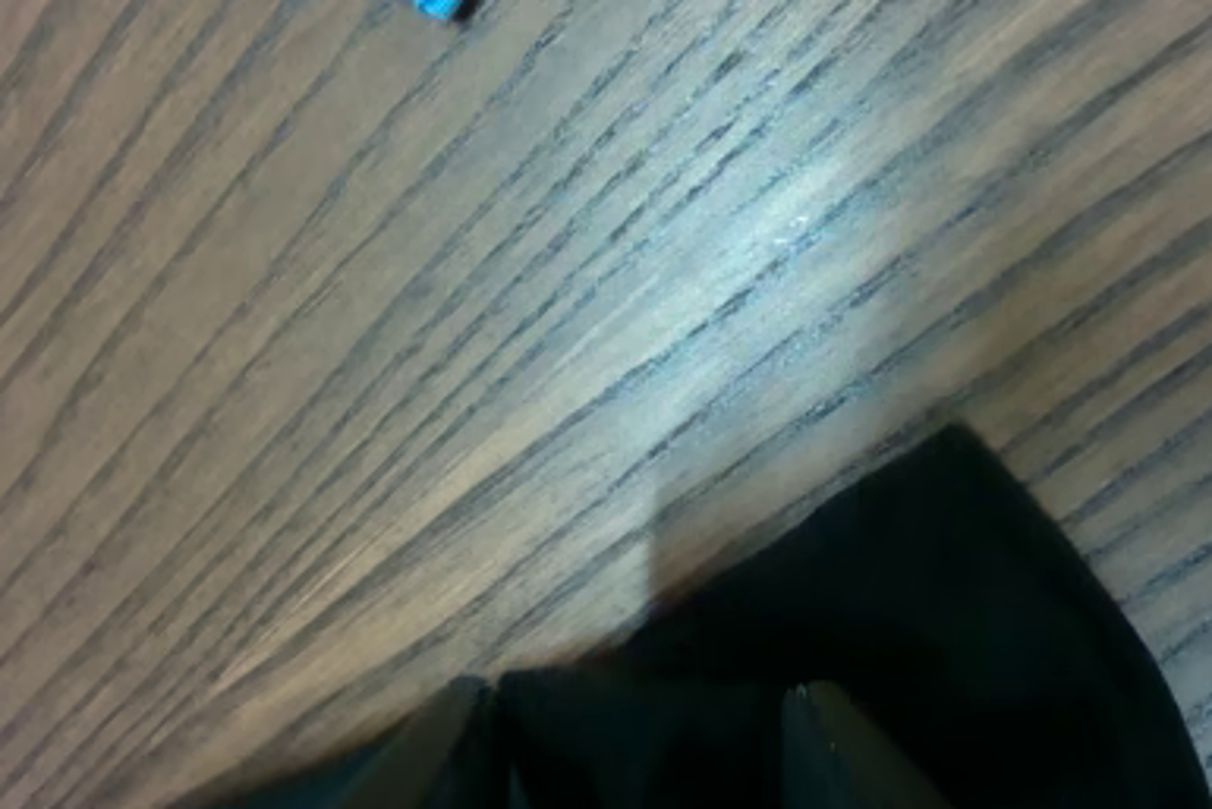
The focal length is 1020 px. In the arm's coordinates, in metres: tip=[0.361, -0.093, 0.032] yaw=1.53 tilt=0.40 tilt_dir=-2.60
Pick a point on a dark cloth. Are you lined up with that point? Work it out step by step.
Dark cloth: at (923, 599)
Spot straight below the gripper: (710, 599)
Gap right in the picture ≈ 0.027 m
Gap up in the picture ≈ 0.003 m
Picture right, in the arm's axes = (cos(yaw), sin(yaw)) = (cos(1.53), sin(1.53)) = (0.041, 0.999)
Picture up, in the arm's axes = (-sin(yaw), cos(yaw)) = (-0.999, 0.041)
Move = gap right * picture right + gap up * picture up = 0.027 * (0.041, 0.999) + 0.003 * (-0.999, 0.041) = (-0.002, 0.027) m
Target = tip + move = (0.361, -0.093) + (-0.002, 0.027) = (0.359, -0.066) m
Length of the move = sqrt((-0.002)^2 + 0.027^2) = 0.027 m
Lined up (within 0.02 m)? 0.027 >= 0.02, so no
